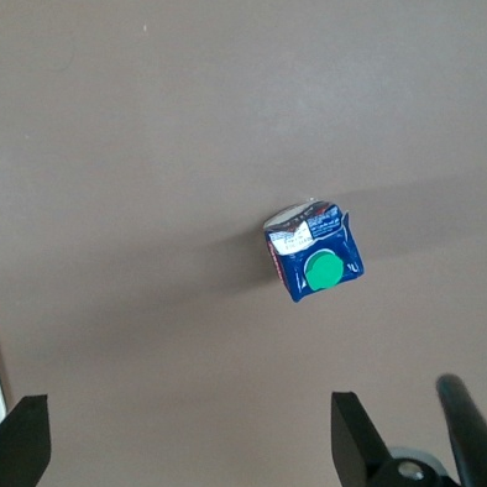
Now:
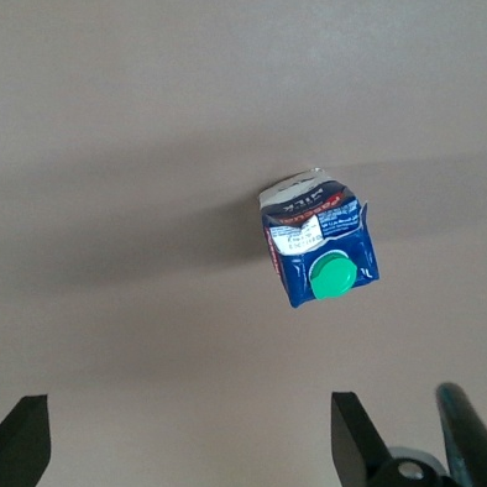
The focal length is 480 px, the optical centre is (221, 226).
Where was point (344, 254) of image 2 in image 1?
[331, 252]
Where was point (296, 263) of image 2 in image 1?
[292, 261]
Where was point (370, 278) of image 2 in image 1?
[356, 273]
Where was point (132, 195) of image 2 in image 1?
[155, 232]
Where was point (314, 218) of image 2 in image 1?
[304, 223]
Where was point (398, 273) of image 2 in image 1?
[393, 287]
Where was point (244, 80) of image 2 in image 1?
[243, 129]
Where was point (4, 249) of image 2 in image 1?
[45, 287]
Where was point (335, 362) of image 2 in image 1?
[345, 375]
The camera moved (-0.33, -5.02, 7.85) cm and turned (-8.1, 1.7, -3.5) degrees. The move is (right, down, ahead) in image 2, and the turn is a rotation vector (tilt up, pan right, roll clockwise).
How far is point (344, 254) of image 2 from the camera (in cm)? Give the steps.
Same point in image 1: (331, 252)
Lens distortion: small
Without the rotation = (331, 252) rotated by (8.1, -1.7, 3.5) degrees = (317, 190)
Disparity in y = 190 - 254 = -64 px
Pixels from centre = 190 - 226 = -36 px
Depth = (focal length * move down - pixels from centre * move ahead) / disparity = (480 * (-5.02) - (-36) * 7.85) / (-64) = (-2409.6 - (-282.6)) / (-64) = -2127 / (-64) = 33.2 cm
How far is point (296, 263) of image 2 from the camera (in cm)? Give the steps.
Same point in image 1: (292, 261)
Lens distortion: small
Without the rotation = (292, 261) rotated by (8.1, -1.7, 3.5) degrees = (277, 197)
Disparity in y = 197 - 263 = -66 px
Pixels from centre = 197 - 226 = -29 px
Depth = (focal length * move down - pixels from centre * move ahead) / disparity = (480 * (-5.02) - (-29) * 7.85) / (-66) = (-2409.6 - (-227.65)) / (-66) = -2181.95 / (-66) = 33.1 cm
